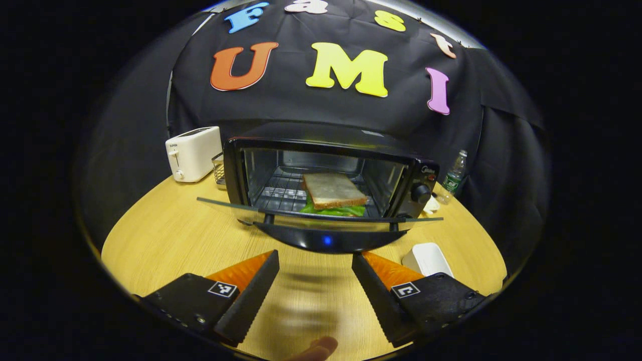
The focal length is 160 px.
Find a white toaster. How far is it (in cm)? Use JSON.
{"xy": [192, 147], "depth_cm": 33.7}
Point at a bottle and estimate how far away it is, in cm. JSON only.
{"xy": [455, 173], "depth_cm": 35.6}
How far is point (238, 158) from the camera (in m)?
0.20
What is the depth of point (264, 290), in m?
0.09
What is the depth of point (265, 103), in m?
0.50
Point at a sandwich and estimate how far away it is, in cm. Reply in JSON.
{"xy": [335, 198], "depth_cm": 24.2}
